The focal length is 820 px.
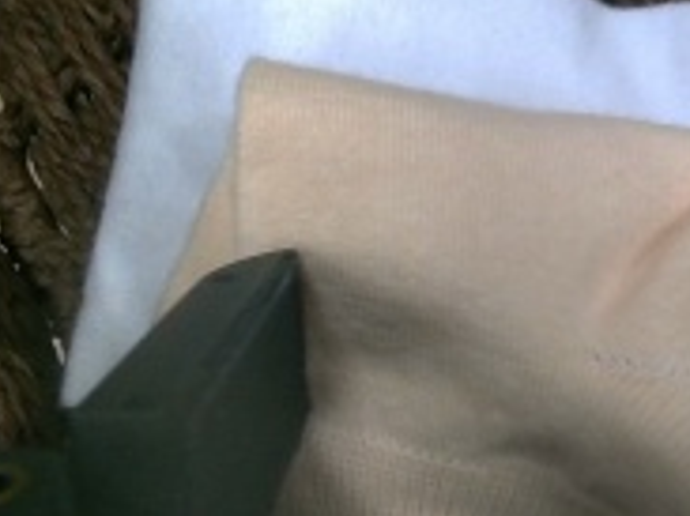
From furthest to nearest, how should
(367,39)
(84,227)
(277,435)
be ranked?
(84,227)
(367,39)
(277,435)

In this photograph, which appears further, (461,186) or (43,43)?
(43,43)

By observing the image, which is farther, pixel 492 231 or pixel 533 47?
pixel 533 47

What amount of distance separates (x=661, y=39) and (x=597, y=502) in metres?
0.070

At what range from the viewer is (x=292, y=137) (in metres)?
0.104

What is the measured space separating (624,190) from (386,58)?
4.6cm

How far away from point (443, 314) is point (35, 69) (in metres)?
0.104

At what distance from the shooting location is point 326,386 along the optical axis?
0.092 m

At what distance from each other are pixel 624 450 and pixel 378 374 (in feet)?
0.096

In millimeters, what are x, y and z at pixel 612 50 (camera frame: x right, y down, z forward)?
(41, -32, 120)

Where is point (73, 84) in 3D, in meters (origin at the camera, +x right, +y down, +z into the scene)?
(-0.048, -0.032, 0.162)

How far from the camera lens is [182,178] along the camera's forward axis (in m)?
0.131

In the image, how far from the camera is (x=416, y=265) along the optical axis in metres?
0.097

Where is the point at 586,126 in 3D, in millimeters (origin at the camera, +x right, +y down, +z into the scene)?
(30, -16, 99)

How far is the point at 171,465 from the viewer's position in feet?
0.217

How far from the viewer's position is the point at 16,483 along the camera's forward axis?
0.228 ft

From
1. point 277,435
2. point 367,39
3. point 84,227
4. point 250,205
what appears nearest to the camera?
point 277,435

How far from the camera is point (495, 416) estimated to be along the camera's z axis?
0.313ft

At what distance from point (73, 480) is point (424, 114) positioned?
57mm

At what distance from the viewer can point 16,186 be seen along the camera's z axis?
0.530 feet

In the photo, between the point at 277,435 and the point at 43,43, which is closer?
the point at 277,435

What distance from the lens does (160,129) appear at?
0.134 meters

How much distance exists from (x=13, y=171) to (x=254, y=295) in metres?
0.096
